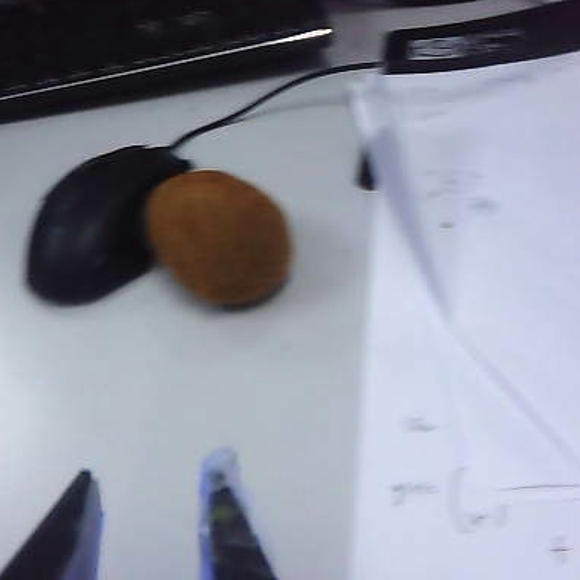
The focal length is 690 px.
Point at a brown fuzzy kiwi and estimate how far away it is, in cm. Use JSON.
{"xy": [218, 231], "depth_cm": 29.1}
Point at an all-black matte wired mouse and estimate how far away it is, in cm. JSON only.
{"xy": [89, 247], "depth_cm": 33.1}
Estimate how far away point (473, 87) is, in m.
0.430
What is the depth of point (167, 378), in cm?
28.7
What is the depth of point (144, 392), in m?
0.283
